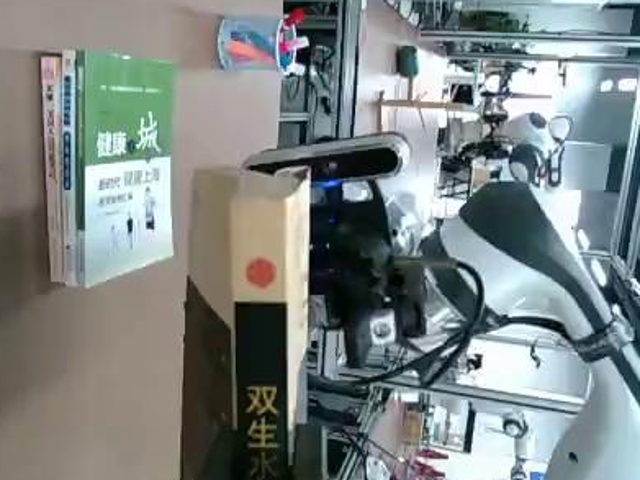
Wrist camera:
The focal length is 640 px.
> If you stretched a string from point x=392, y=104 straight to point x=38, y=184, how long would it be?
Roughly 181.0 cm.
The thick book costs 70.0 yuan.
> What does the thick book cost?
70.0 yuan
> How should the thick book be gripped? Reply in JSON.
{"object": "thick book", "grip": "firmly across the spine and page edges", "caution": "keep the covers shut and avoid bending the pages"}
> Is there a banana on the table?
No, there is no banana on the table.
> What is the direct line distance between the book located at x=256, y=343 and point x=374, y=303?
It's about 33.7 cm.
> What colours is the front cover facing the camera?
The front cover is mainly green and white.
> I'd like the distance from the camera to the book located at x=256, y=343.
12.4 cm.
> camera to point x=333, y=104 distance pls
Somewhere near 191.0 cm.
